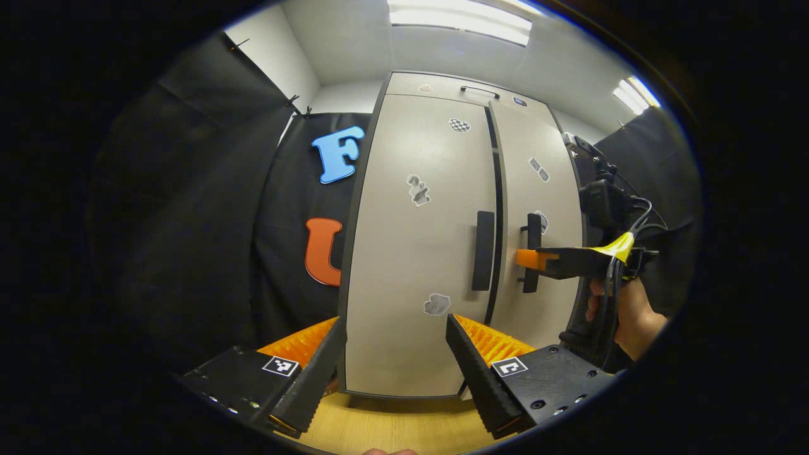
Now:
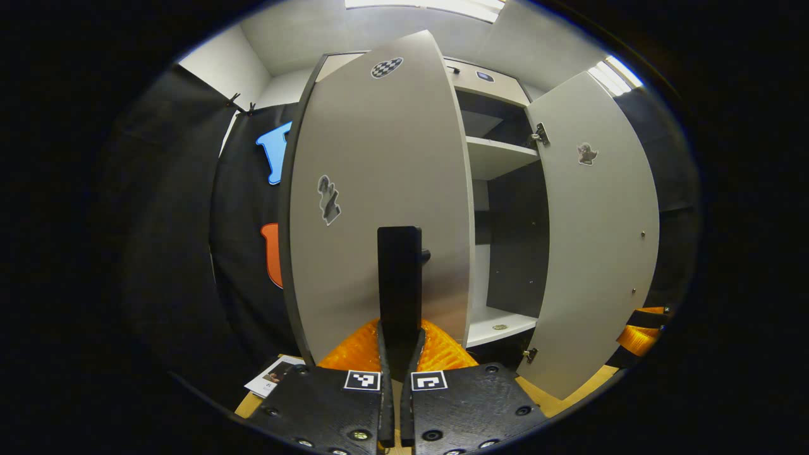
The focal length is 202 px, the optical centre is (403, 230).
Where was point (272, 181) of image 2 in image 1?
[324, 180]
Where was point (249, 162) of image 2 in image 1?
[303, 160]
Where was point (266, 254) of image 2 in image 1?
[307, 245]
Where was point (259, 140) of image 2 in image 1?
[315, 142]
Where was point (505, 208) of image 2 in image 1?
hidden
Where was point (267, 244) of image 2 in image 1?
[310, 236]
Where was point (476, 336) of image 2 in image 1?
hidden
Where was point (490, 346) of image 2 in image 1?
hidden
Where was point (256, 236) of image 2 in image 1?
[301, 227]
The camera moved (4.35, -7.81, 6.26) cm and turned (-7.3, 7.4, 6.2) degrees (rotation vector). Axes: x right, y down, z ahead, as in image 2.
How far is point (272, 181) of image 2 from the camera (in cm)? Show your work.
Same point in image 1: (324, 180)
Lens distortion: too large to triangulate
Depth by eye ≈ 63.3 cm
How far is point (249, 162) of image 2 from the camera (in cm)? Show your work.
Same point in image 1: (303, 160)
Lens distortion: too large to triangulate
Depth by eye ≈ 59.8 cm
